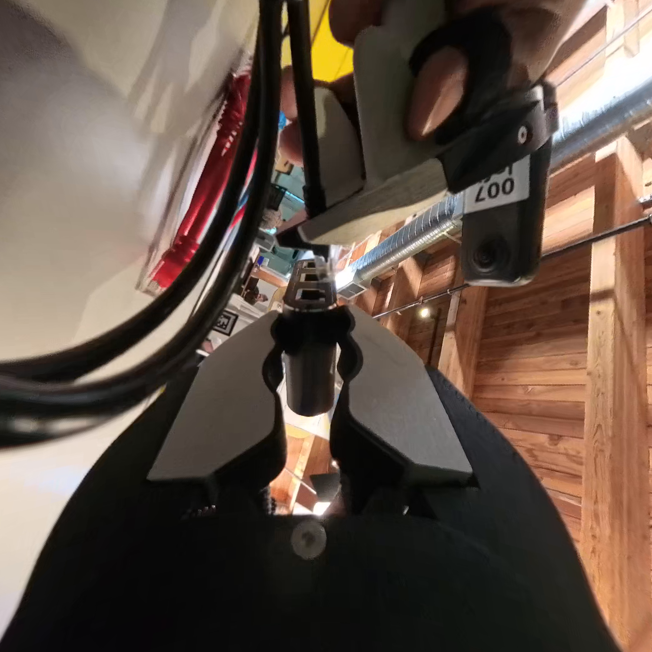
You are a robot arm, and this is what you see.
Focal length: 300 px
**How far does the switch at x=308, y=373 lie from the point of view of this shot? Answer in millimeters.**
Close to 123 mm.

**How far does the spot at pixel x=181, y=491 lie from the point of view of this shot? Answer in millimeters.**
Close to 59 mm.

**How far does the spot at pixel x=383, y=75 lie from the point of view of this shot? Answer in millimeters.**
Close to 105 mm.

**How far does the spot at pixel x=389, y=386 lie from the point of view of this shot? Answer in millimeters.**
Close to 86 mm.

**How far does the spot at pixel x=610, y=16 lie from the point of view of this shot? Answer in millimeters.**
Close to 3156 mm.

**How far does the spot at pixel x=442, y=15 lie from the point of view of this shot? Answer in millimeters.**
Close to 116 mm.

